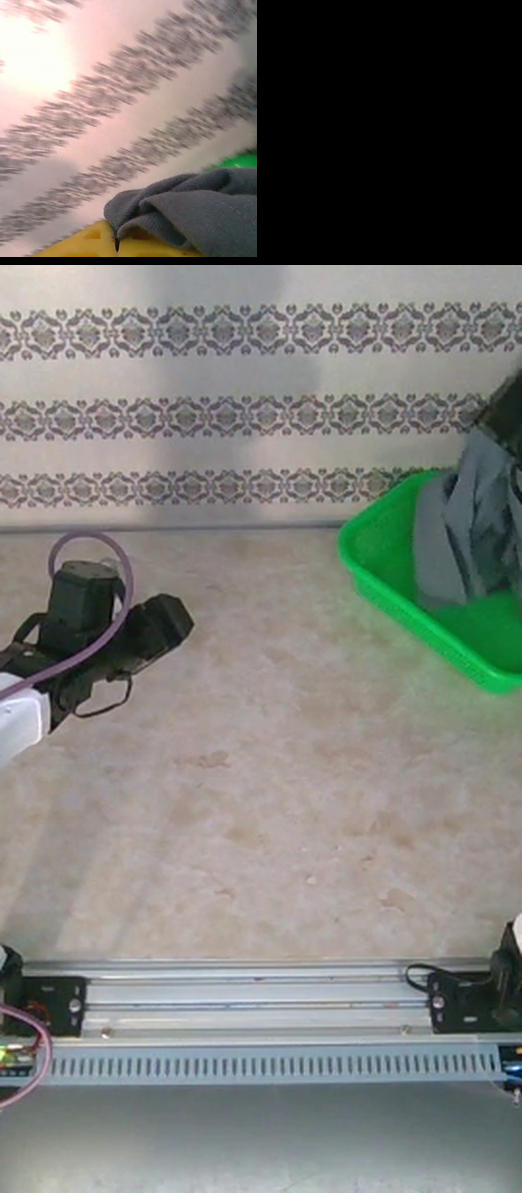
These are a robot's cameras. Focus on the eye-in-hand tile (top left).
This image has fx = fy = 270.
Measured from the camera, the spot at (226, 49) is 32.9 cm away.
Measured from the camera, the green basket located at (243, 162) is 44.2 cm away.
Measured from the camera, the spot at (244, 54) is 33.6 cm away.
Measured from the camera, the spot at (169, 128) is 39.8 cm away.
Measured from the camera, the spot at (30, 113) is 34.7 cm away.
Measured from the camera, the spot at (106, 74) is 32.7 cm away.
